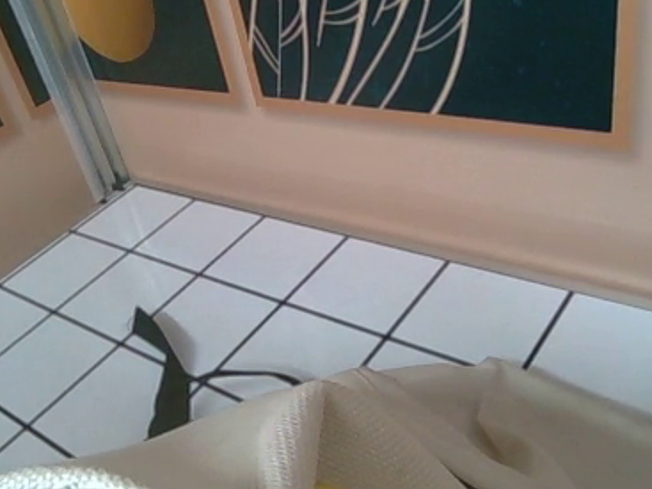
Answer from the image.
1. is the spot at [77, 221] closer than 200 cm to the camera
Yes
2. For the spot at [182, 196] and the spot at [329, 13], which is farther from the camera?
The spot at [182, 196]
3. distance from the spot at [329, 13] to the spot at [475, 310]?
Approx. 25.6 cm
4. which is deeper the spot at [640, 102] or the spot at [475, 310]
The spot at [475, 310]
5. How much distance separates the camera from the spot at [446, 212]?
Approx. 60.7 cm
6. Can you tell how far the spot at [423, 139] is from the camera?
Approx. 57.7 cm
